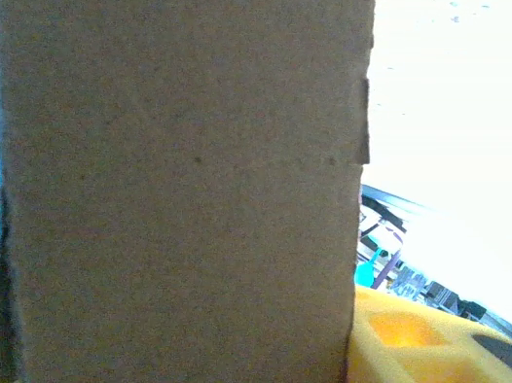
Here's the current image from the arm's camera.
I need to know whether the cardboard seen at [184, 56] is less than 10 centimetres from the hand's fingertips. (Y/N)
Y
